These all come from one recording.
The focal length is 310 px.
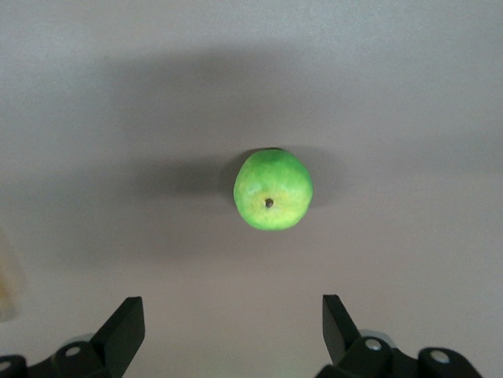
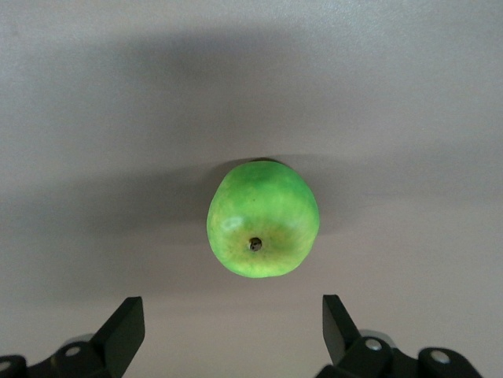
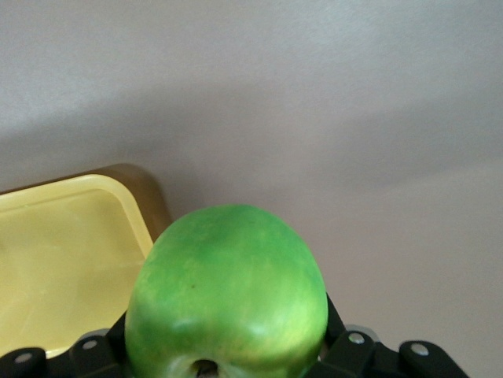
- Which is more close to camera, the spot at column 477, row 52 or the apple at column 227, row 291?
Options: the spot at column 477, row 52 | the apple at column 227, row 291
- the apple at column 227, row 291
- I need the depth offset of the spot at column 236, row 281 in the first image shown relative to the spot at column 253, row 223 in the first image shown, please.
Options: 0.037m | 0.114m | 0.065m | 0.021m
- 0.114m
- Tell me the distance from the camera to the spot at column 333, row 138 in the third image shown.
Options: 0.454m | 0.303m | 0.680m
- 0.303m
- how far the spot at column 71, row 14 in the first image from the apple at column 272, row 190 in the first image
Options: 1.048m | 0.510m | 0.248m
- 0.248m
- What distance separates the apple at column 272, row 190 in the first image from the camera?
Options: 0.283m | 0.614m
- 0.283m
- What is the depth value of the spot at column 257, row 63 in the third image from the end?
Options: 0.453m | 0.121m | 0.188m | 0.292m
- 0.292m
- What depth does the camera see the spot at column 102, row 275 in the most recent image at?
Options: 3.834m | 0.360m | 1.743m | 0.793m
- 0.360m
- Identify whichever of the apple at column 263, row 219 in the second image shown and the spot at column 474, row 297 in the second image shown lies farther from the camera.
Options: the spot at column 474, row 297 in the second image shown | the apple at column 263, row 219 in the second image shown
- the spot at column 474, row 297 in the second image shown
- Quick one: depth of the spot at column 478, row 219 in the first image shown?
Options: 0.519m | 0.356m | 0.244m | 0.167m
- 0.356m
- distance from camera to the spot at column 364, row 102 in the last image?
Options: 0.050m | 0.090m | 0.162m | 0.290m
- 0.290m
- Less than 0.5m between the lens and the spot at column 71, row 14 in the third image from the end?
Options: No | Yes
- Yes
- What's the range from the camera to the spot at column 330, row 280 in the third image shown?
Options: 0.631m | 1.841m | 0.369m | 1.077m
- 0.369m
